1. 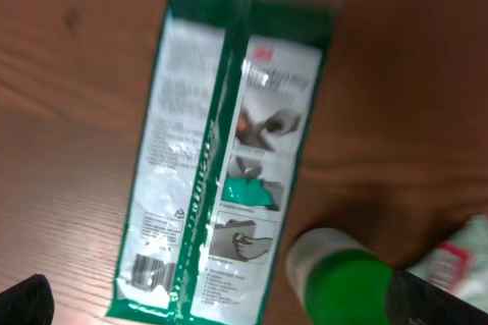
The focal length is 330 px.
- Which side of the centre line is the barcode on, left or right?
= left
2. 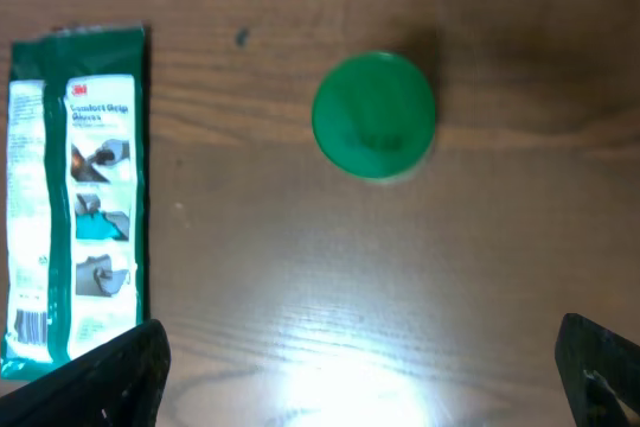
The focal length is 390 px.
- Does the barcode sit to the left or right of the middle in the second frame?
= left
